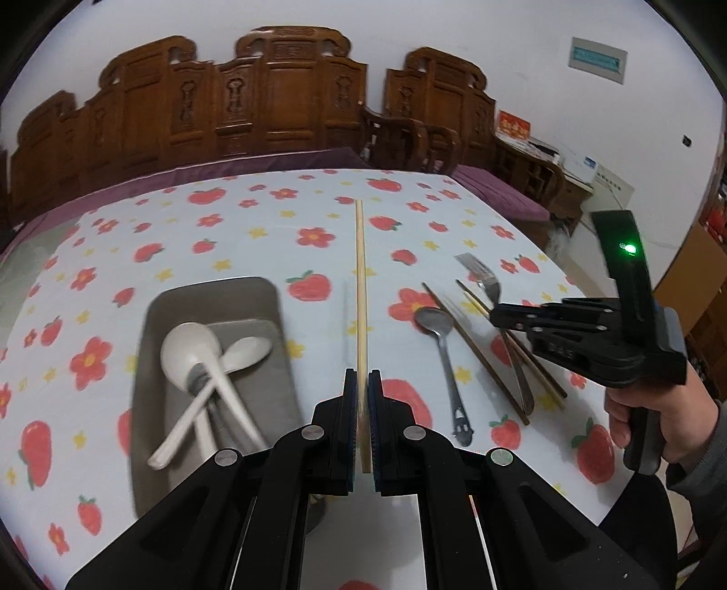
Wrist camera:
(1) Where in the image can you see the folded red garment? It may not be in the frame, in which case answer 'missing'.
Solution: missing
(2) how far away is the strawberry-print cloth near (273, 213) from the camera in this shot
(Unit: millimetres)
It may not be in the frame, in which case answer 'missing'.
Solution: About 426 mm.
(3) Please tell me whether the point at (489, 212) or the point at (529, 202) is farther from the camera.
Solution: The point at (529, 202).
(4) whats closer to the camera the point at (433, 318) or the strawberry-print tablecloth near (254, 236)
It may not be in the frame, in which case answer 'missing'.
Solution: The point at (433, 318).
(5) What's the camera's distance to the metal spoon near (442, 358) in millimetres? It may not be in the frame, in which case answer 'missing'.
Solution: About 268 mm.
